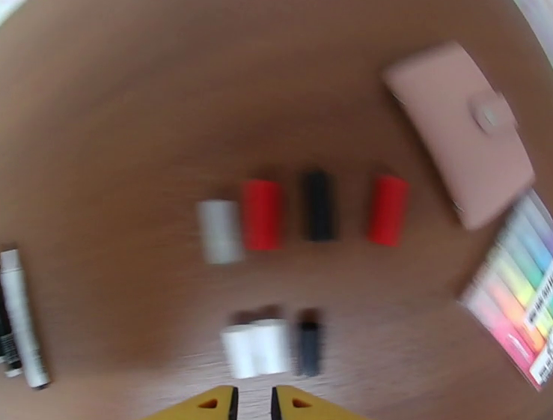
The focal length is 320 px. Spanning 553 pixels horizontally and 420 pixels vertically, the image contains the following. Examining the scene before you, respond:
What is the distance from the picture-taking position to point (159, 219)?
195mm

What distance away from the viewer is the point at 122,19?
20.6cm

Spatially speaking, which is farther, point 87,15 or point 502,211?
point 87,15

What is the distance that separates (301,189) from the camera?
188mm

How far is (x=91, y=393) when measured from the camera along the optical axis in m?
0.20

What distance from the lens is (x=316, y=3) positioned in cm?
19.2

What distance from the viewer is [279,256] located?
188mm

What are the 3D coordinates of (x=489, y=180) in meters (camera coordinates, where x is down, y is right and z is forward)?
(-0.022, 0.135, 0.164)

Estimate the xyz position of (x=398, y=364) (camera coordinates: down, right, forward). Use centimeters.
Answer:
(9.9, 8.2, 17.8)

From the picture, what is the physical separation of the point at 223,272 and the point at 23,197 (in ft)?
0.65

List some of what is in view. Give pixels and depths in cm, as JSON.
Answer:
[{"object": "pen caps", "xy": [263, 213], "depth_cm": 17.6}]

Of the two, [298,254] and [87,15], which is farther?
[87,15]

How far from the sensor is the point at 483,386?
170 millimetres

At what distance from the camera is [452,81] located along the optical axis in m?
0.17

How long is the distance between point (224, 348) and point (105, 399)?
0.13m

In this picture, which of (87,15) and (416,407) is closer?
(416,407)

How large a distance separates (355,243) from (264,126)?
3.54 inches

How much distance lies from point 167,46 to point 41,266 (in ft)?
0.67
